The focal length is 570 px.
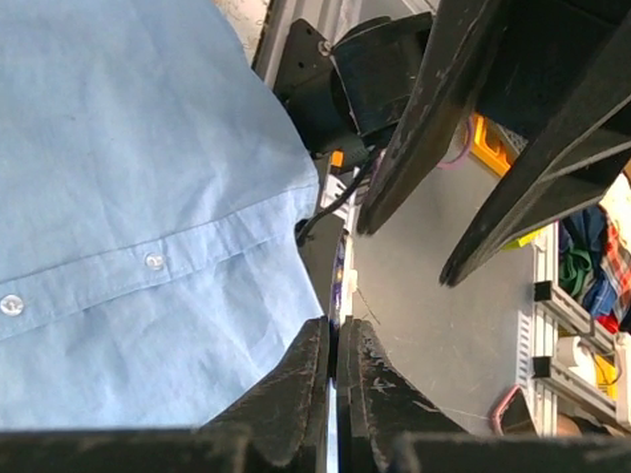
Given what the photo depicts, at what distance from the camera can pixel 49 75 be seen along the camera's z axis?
0.358m

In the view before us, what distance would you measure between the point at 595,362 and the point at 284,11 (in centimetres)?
73.0

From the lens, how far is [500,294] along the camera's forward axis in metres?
0.716

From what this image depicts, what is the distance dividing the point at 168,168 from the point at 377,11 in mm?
361

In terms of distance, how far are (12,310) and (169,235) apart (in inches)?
4.32

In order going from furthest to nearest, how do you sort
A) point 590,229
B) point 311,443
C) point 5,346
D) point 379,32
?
point 590,229 > point 379,32 > point 5,346 > point 311,443

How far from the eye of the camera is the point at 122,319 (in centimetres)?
35.6

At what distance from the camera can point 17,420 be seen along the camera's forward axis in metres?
0.304

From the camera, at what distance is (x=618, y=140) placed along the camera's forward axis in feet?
0.555

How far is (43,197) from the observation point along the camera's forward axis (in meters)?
0.344

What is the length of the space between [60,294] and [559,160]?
0.943 ft

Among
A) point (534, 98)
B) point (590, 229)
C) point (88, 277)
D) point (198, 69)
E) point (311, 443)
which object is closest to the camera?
point (311, 443)

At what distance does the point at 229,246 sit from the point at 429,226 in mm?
287

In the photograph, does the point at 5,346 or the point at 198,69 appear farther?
the point at 198,69

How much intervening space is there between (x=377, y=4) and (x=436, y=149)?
523 millimetres

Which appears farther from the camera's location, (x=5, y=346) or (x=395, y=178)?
(x=5, y=346)

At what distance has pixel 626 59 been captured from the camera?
13.9 centimetres

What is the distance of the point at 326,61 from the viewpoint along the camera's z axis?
0.542m

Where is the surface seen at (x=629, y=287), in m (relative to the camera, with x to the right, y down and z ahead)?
(0.698, 0.113, 1.222)

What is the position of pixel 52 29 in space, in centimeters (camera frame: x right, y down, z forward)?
(-16.2, -12.8, 36.8)

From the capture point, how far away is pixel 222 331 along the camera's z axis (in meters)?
0.396

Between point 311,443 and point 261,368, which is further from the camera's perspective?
point 261,368

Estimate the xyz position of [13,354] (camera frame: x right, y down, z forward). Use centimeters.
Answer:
(-16.3, 6.4, 31.5)
